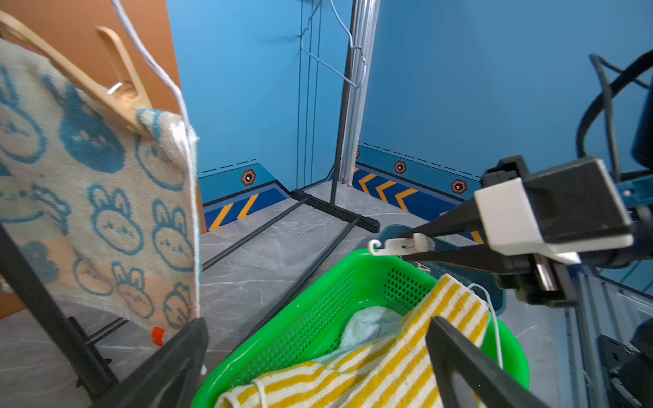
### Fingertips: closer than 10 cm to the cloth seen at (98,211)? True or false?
false

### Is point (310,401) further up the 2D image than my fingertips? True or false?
False.

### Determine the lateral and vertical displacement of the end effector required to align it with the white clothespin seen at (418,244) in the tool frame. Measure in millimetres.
Go 85 mm to the right and 33 mm down.

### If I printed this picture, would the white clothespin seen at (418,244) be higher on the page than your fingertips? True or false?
True.

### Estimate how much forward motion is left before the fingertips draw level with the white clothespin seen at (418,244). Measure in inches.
Roughly 3.9 in.

